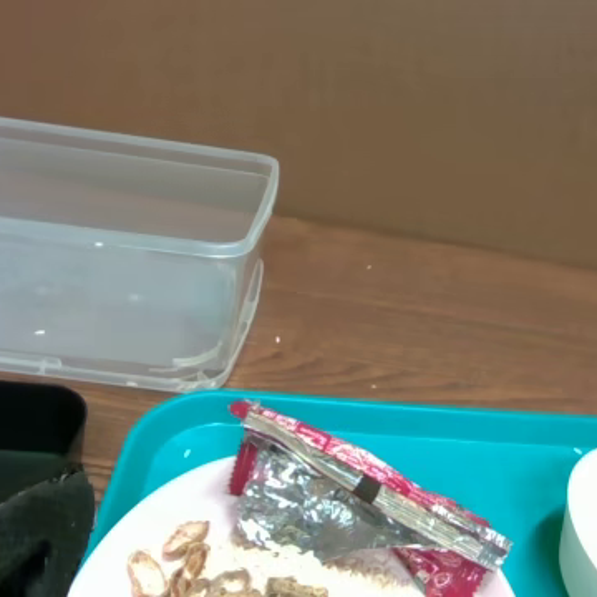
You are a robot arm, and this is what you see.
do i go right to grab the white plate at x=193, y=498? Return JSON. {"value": false}
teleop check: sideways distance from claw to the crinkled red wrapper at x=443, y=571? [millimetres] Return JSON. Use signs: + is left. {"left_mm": -42}
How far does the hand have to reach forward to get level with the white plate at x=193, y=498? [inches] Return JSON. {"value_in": 4.8}
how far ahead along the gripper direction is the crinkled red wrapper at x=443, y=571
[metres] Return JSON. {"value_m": 0.091}
